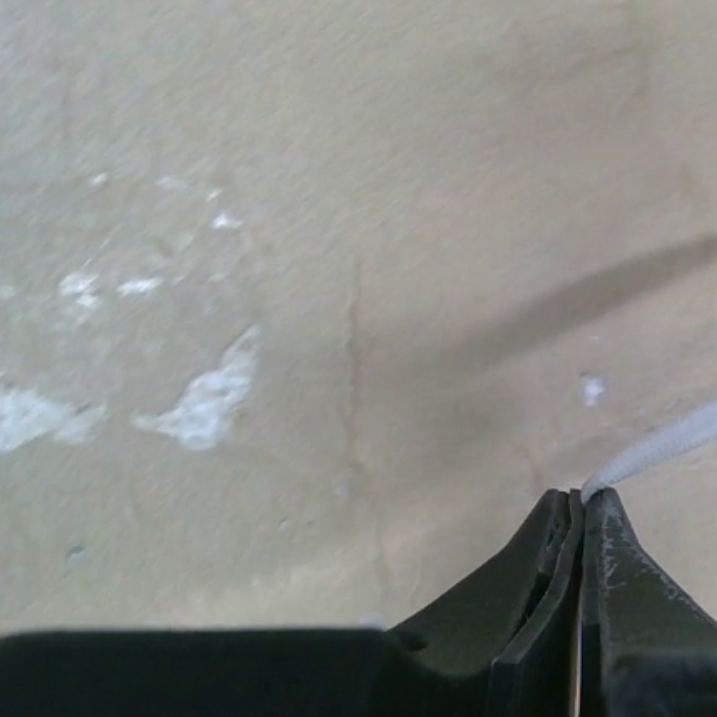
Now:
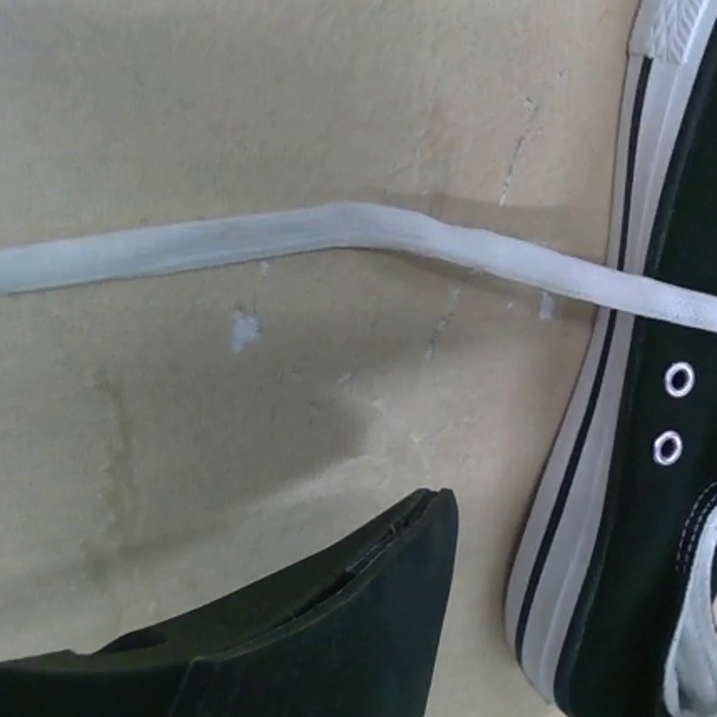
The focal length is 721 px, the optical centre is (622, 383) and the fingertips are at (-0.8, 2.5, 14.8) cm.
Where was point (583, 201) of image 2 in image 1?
out of view
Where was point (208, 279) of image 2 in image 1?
[557, 359]
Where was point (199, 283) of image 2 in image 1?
[552, 363]
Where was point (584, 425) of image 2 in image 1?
out of view
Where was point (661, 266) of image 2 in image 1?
out of view
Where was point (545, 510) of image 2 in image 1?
out of view
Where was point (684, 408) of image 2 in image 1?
out of view
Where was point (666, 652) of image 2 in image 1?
out of view
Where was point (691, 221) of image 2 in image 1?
out of view
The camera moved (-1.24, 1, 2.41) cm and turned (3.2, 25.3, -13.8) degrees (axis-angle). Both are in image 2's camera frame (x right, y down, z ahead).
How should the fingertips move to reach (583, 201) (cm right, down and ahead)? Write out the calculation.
In image 1: out of view, so can't triangulate
Depth by eye ~ 18.1 cm
Right of the camera = (x - centre x) * depth / focal length = (583 - 622) * 18.1 / 721 = -1.0 cm
Down from the camera = (y - centre y) * depth / focal length = (201 - 383) * 18.1 / 721 = -4.6 cm
From the fingertips = (right, down, depth) - fingertips = (-1.0, -4.6, 18.1) - (-0.8, 2.5, 14.8) = (-0.2, -7.1, 3.3) cm
Between the fingers? no
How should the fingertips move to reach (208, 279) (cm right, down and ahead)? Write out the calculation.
In image 1: (557, 359)
Lens distortion: small
With the camera's turn undone = (557, 359) rotated by (-3.2, -25.3, 13.8) degrees = (206, 339)
Disparity in y = 339 - 279 = 60 px
Pixels from centre = 339 - 383 = -44 px
Depth = (focal length * move down - pixels from centre * move ahead) / disparity = (721 * 1 - (-44) * 2.41) / 60 = (721 - (-106.04)) / 60 = 827.04 / 60 = 13.8 cm
Right of the camera = (x - centre x) * depth / focal length = (208 - 622) * 13.8 / 721 = -7.9 cm
Down from the camera = (y - centre y) * depth / focal length = (279 - 383) * 13.8 / 721 = -2.0 cm
From the fingertips = (right, down, depth) - fingertips = (-7.9, -2.0, 13.8) - (-0.8, 2.5, 14.8) = (-7.1, -4.5, -1.0) cm
Between the fingers? no
